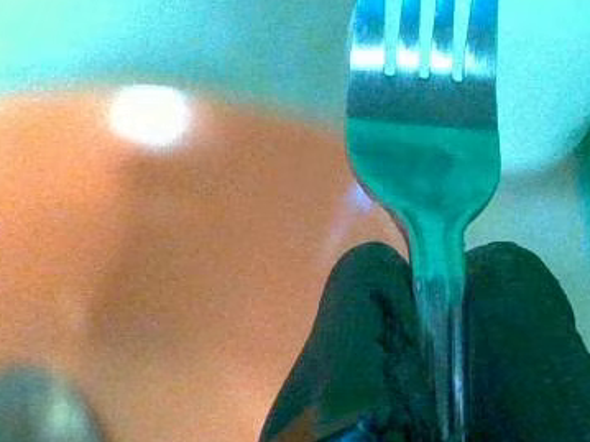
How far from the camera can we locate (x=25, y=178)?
0.164 m

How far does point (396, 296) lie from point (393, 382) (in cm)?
1.4

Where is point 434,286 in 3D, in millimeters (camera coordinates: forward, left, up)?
(85, -18, -9)

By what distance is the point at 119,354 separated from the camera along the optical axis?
0.575ft

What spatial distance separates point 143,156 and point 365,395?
0.386 ft

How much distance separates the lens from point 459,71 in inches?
4.42

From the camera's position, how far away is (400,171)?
103mm

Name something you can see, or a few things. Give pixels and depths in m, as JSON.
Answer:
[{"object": "metal fork", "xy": [426, 107], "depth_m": 0.109}]

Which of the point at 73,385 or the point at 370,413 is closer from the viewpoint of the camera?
the point at 370,413

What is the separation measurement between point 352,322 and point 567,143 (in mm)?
195

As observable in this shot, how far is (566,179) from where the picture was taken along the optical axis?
246mm

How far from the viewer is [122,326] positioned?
0.176 m

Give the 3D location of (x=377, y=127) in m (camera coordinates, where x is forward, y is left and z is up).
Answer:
(0.108, -0.014, 0.015)

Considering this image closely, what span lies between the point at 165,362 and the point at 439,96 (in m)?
0.104

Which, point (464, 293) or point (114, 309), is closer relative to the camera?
point (464, 293)

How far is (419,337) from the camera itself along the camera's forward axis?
0.077 metres

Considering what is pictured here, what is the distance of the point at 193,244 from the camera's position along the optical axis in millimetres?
172

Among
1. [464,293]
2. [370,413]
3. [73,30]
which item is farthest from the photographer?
[73,30]
